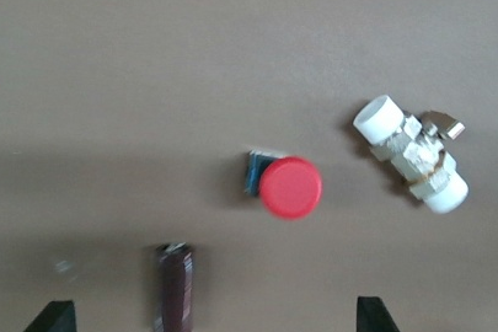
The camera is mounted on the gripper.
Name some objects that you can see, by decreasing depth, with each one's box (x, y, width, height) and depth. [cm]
white metal valve: [354, 95, 114, 119], 34.3 cm
red round button: [259, 156, 63, 63], 28.7 cm

